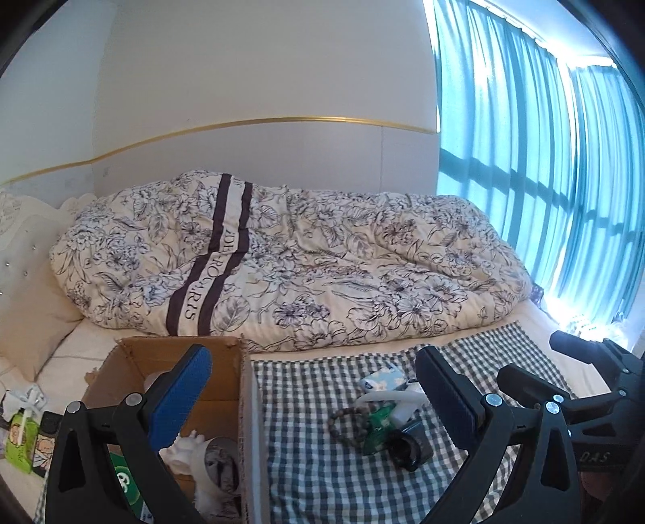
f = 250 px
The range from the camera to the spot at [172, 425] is 68 mm.
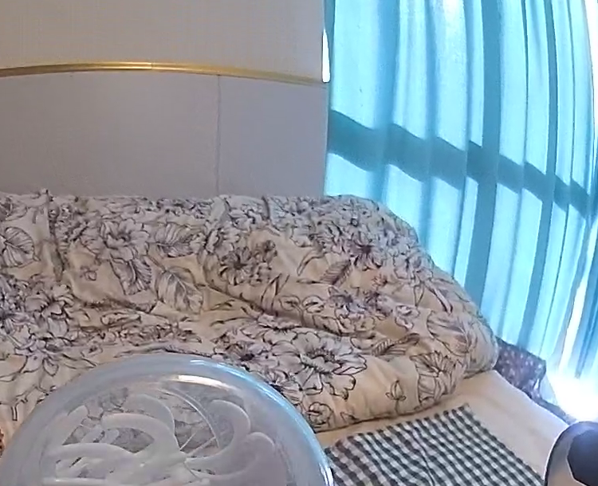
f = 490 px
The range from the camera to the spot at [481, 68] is 1788 mm.
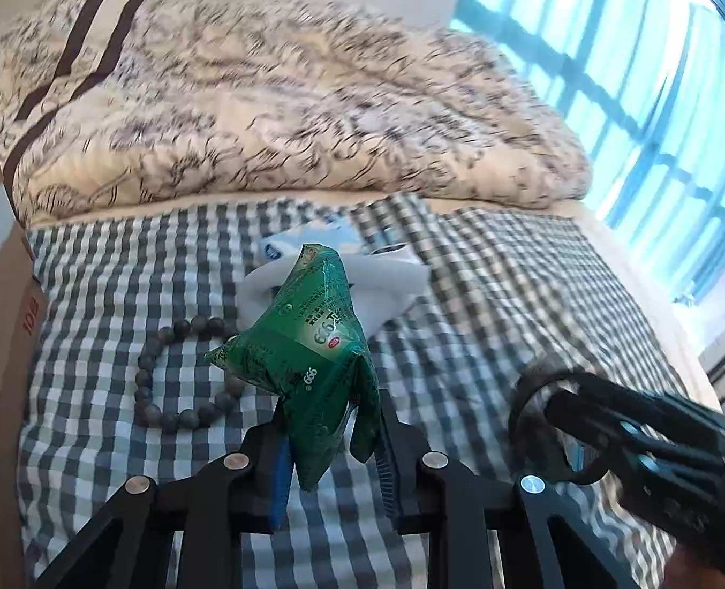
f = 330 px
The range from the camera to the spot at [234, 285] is 227 mm.
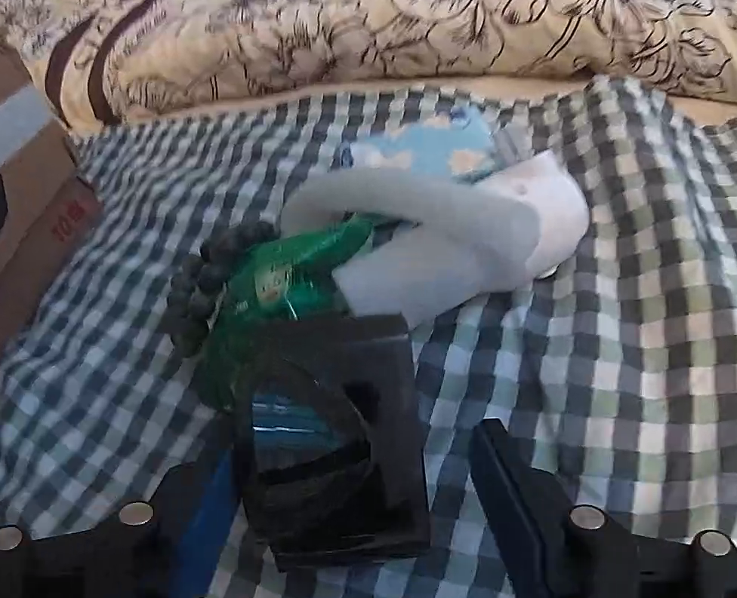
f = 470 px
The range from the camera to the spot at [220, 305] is 165 mm.
